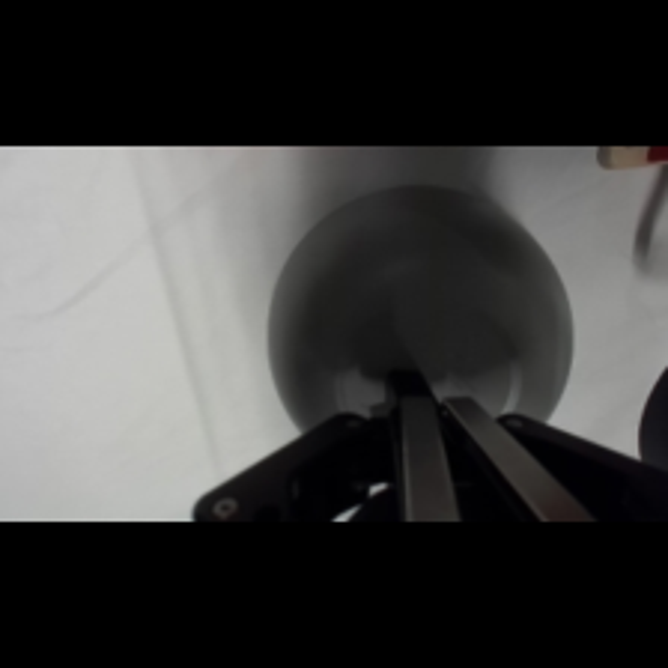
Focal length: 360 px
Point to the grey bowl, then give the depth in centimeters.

(424, 305), 15.3 centimeters

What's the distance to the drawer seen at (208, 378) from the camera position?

I can't see the drawer here.

